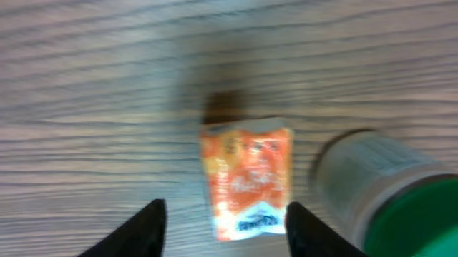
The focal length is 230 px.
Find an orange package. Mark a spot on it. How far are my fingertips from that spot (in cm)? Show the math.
Where the fingertips would meet: at (226, 212), depth ≈ 9.5 cm
Orange package: at (247, 145), depth ≈ 11.9 cm
Ahead = object depth - fingertip depth = 11.9 - 9.5 = 2.4 cm
Right of the fingertips ≈ 1.1 cm
Down from the fingertips ≈ -2.6 cm
Total distance = √(ahead² + right² + down²) = √(2.4² + 1.1² + (-2.6)²) = 3.7 cm
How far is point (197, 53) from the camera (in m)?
0.134
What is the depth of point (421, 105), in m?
0.154
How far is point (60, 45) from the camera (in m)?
0.128
